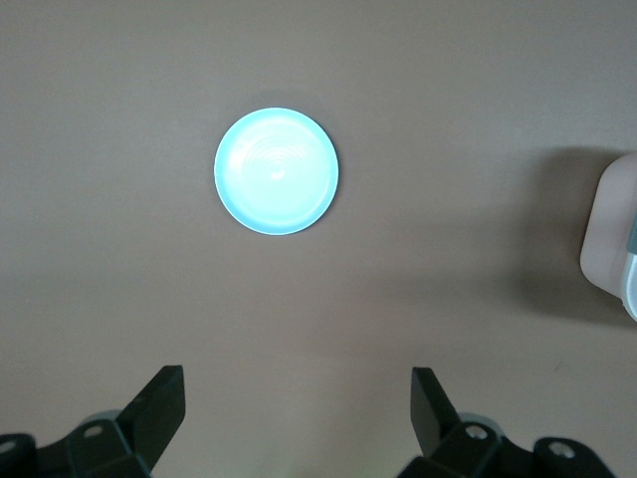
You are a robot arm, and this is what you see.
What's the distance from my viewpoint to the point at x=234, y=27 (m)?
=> The camera is 0.557m from the point at x=234, y=27.
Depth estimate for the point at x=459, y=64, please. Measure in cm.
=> 54.8cm.
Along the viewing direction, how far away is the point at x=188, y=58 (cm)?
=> Looks like 56.8cm.
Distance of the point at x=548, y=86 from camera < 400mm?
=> no
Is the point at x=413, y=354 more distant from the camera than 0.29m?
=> yes
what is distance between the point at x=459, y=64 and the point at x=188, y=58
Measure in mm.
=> The distance is about 395mm.
